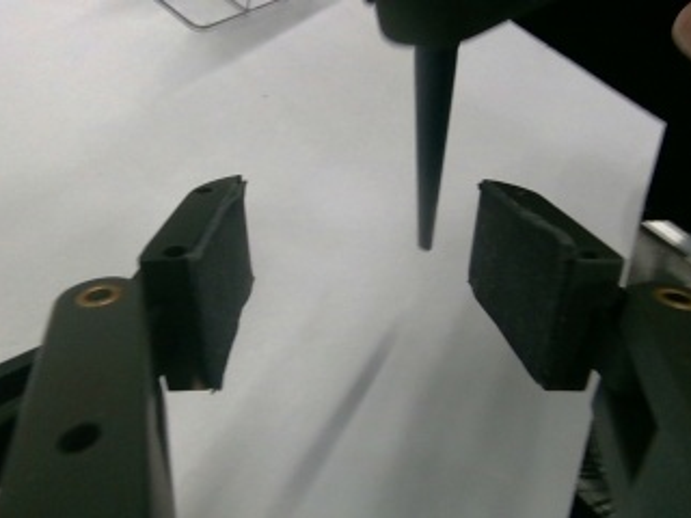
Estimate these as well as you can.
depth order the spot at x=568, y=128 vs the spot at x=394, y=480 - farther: the spot at x=568, y=128
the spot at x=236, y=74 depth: 10.4 inches
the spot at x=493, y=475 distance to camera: 7.5 inches
